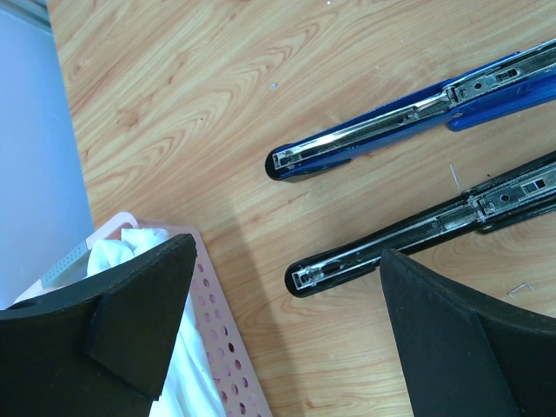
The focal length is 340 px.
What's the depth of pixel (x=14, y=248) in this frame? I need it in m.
0.371 m.

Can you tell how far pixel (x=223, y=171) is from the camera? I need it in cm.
Around 33.4 cm.

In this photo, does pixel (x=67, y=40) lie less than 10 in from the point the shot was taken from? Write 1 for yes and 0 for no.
0

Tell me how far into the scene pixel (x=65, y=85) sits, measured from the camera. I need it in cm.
The camera is 47.2 cm from pixel (x=65, y=85).

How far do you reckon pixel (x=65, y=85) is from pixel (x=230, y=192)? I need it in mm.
Around 334 mm.

